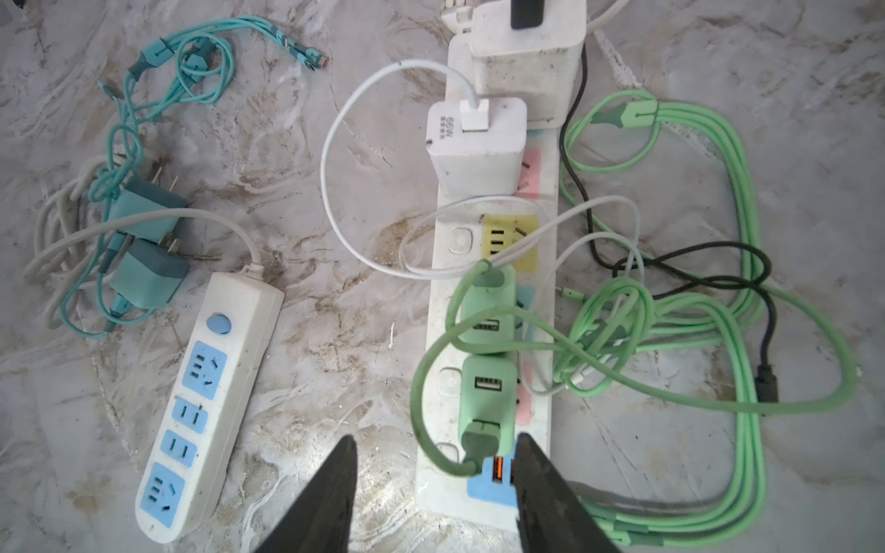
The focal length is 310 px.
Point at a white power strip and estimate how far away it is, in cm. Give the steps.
Location: (176, 500)
Opposite edges: (170, 398), (240, 422)
Size in pixels = sqrt((240 - 170)^2 + (422 - 398)^2) = 74 px
Real size ≈ 5.5 cm
Distance = focal length * real size / size in pixels = 310 * 5.5 / 74 = 23.0 cm
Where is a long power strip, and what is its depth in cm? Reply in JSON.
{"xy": [484, 227], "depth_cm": 19.9}
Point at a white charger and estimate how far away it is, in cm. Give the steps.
Location: (474, 156)
Opposite edges: (427, 147), (524, 147)
Size in pixels = 524 - 427 = 97 px
Real size ≈ 4.8 cm
Distance = focal length * real size / size in pixels = 310 * 4.8 / 97 = 15.3 cm
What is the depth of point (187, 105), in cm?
32.0
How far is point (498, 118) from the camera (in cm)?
15.3
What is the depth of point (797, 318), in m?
0.181
